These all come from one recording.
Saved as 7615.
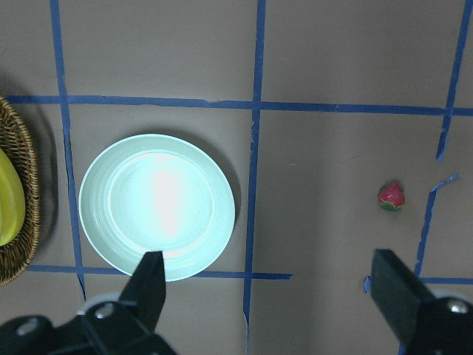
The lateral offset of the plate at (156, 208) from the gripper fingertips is 13.1 cm left.
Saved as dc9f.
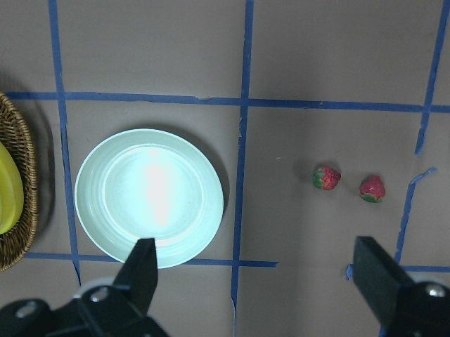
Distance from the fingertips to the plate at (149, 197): 32.1 cm.
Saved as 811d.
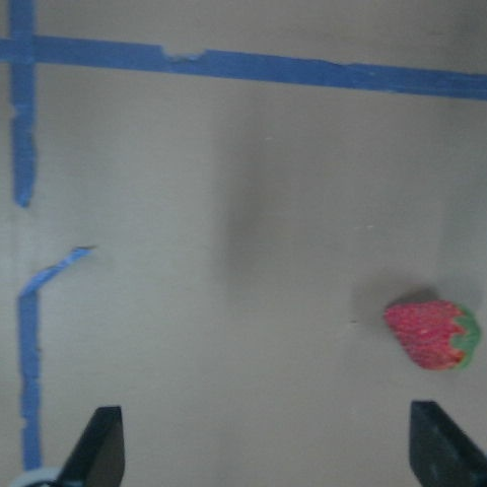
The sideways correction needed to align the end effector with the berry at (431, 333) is 7.3 cm right.
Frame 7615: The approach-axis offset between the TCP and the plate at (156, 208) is 28.7 cm.
